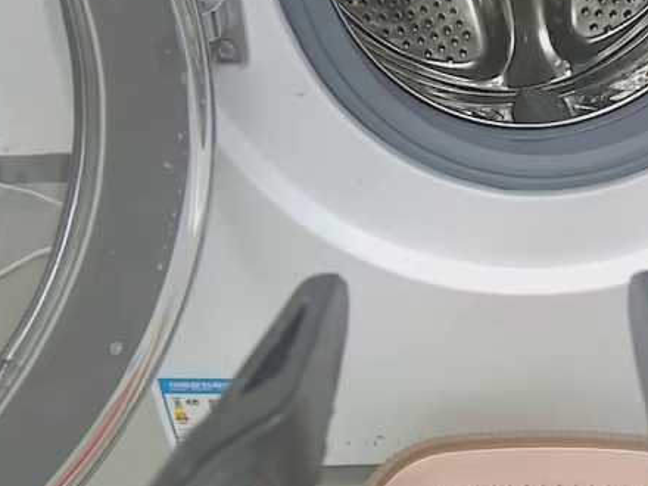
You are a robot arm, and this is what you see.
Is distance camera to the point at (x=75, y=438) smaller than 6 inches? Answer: no
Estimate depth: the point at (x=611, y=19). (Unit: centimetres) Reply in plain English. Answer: The point at (x=611, y=19) lies at roughly 77.5 centimetres from the camera.
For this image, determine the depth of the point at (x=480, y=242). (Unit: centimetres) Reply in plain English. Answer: The estimated depth of the point at (x=480, y=242) from the camera is 52.9 centimetres.
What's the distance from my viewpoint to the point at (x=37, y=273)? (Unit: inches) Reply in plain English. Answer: From where the picture was taken, the point at (x=37, y=273) is about 13.9 inches away.
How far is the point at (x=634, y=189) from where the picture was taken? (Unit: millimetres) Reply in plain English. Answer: Along the camera's viewing axis, the point at (x=634, y=189) is 486 millimetres out.
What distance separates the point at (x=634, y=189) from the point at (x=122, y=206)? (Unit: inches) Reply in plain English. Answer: The distance of the point at (x=634, y=189) from the point at (x=122, y=206) is about 13.2 inches.
